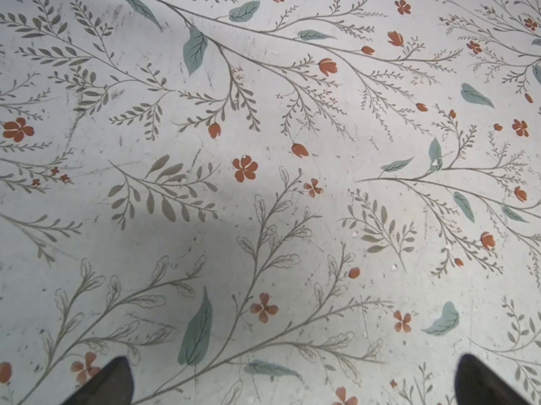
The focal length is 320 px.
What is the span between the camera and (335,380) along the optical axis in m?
0.18

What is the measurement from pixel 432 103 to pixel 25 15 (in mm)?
292

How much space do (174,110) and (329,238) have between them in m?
0.12

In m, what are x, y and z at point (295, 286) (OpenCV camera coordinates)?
(0.015, 0.045, 0.189)

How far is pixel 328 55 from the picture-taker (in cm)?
24.8

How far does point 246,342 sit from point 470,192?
0.603 ft

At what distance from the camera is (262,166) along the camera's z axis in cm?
20.9

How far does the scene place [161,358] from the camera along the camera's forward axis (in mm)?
168

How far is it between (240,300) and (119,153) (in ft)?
0.35

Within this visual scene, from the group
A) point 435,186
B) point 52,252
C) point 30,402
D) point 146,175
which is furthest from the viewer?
point 435,186

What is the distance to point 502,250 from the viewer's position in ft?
0.72

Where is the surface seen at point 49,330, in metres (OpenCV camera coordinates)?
(-0.104, 0.057, 0.165)

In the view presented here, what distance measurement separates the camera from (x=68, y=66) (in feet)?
0.69

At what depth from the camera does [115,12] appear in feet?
0.75

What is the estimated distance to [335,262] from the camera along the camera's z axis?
197mm

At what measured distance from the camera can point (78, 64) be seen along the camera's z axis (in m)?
0.21

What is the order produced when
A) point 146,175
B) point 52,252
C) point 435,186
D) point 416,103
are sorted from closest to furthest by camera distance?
point 52,252 → point 146,175 → point 435,186 → point 416,103

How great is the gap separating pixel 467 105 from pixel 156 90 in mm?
241

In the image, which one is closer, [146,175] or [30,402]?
[30,402]

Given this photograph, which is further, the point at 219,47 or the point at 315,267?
the point at 219,47

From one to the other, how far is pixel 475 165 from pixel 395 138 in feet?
0.22

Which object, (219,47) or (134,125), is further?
(219,47)

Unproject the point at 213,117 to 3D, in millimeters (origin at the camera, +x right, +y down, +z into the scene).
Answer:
(-37, -52, 215)
